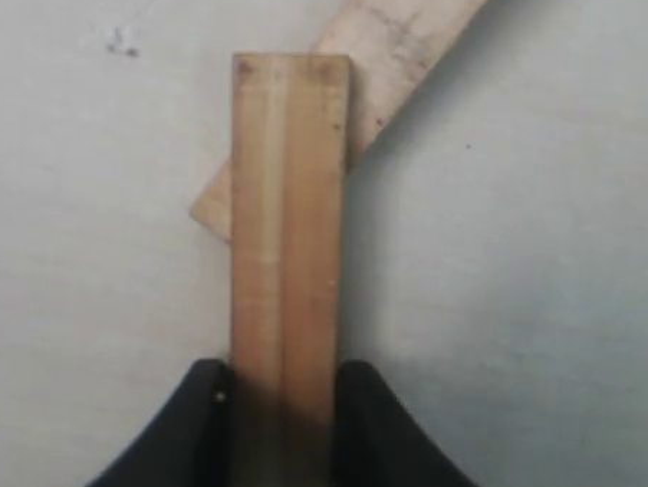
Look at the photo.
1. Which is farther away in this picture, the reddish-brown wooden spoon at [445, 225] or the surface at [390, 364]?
The camera can't see the reddish-brown wooden spoon from here.
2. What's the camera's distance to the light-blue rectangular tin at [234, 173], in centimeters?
I can't spot any light-blue rectangular tin.
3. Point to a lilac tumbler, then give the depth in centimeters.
There isn't a lilac tumbler in this view.
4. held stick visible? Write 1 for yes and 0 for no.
1
